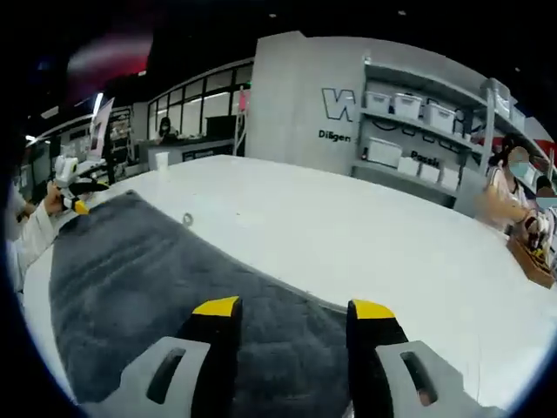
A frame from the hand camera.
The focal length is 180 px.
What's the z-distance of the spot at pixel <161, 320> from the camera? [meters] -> 0.141 m
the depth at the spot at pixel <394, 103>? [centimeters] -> 134.0 cm
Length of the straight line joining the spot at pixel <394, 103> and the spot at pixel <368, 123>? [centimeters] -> 68.4 cm
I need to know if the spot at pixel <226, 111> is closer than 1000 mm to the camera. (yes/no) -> No
